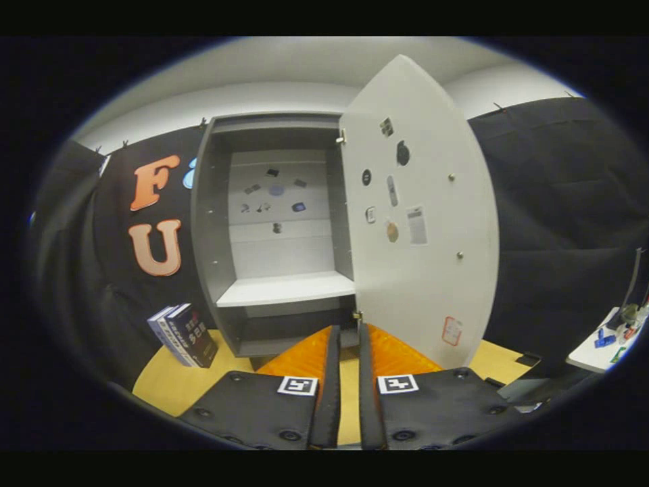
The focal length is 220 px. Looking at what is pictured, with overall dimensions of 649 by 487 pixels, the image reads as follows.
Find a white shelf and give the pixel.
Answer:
(284,287)

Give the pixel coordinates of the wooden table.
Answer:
(169, 387)

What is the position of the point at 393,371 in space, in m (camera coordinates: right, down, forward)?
(0.030, 0.069, 0.081)

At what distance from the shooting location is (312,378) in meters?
0.074

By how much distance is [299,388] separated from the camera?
66 mm

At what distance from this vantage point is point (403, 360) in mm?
89

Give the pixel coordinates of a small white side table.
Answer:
(591, 353)

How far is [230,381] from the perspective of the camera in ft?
0.215

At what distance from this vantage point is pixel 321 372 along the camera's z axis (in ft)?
0.278

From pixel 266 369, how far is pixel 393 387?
0.060 meters

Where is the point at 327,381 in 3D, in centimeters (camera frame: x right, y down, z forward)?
(-0.1, 6.8, 7.6)

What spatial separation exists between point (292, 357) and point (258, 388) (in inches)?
1.47

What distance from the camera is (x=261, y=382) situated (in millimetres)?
68

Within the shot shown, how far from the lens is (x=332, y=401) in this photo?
2.42 inches

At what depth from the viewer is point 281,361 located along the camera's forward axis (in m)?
0.095

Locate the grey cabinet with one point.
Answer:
(210, 223)

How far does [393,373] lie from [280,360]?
0.189 ft
